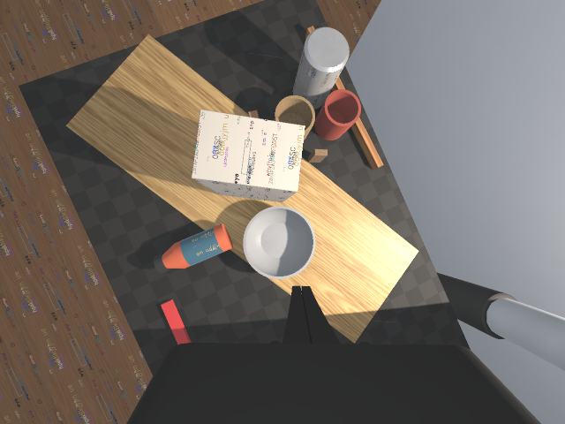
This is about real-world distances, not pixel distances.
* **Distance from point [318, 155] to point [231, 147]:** 19 cm
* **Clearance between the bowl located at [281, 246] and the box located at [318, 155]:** 10 cm
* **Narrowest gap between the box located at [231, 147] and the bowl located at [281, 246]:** 1 cm
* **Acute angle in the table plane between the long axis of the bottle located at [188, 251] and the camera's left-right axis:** 23°
